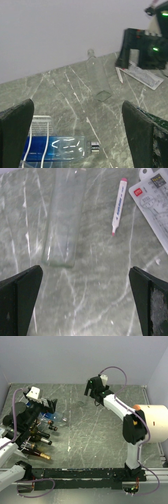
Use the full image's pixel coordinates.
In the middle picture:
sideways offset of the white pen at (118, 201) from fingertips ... right by 6 centimetres
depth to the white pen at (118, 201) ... 29 centimetres
